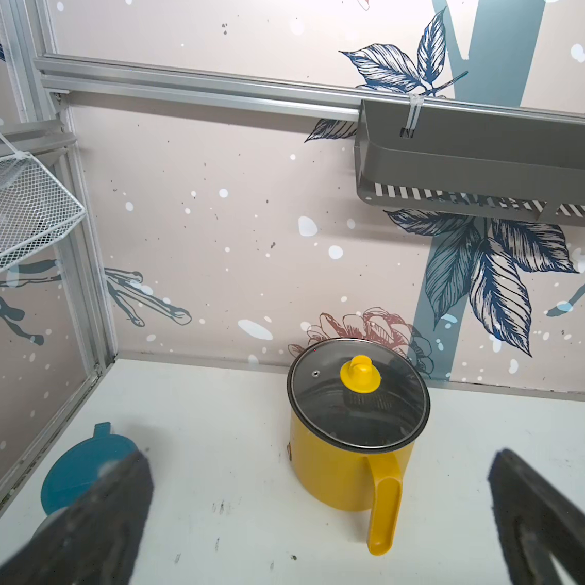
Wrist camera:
the teal lid near (83,469) distance from fingertips - 37.0 cm
